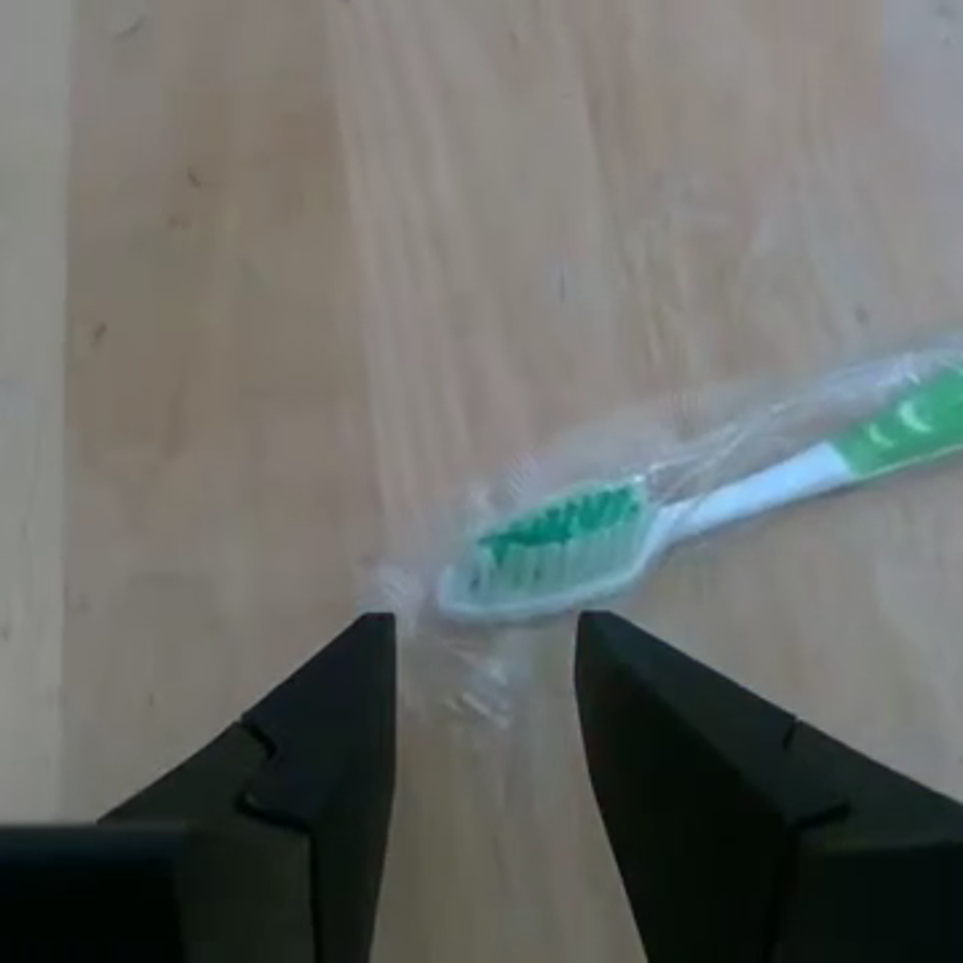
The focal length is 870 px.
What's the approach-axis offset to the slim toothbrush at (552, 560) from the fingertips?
Close to 2.0 cm.
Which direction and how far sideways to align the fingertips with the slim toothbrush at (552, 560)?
About 1.2 cm right.
